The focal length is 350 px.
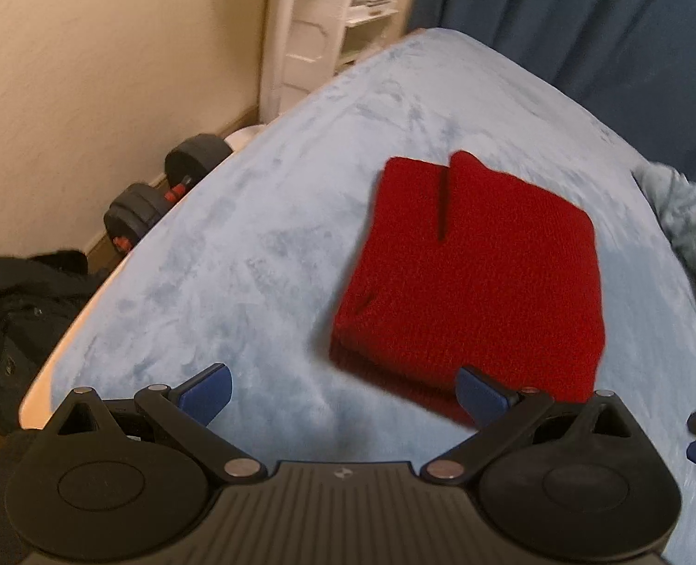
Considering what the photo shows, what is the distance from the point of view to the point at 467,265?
0.852 feet

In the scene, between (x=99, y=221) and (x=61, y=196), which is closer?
(x=61, y=196)

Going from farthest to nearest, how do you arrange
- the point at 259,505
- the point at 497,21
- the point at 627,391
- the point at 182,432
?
the point at 497,21 > the point at 627,391 > the point at 182,432 > the point at 259,505

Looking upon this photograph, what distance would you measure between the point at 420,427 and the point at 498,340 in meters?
0.088

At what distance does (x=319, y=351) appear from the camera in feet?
0.851

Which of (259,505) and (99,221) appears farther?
(99,221)

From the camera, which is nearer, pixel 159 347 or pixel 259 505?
pixel 259 505

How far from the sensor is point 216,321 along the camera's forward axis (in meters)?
0.251

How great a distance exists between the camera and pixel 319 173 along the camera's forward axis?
0.376m

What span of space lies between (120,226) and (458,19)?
1.273m

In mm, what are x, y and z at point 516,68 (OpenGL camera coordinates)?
(587, 749, -929)

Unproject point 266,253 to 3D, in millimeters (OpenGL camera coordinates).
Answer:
(-72, 26, -299)

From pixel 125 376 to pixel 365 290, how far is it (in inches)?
7.35

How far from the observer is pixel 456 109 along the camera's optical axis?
57.6 cm

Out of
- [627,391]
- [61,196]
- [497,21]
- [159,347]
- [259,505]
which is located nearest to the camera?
[259,505]

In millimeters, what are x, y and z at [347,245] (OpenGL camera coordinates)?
(-1, 35, -327)

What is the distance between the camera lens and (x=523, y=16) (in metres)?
0.822

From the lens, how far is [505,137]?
0.570 meters

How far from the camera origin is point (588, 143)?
747mm

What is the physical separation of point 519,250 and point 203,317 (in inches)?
10.69

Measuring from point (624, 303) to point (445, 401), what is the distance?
40.2 cm

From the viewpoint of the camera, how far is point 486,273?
0.847ft

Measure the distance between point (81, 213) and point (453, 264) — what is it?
2.484 ft
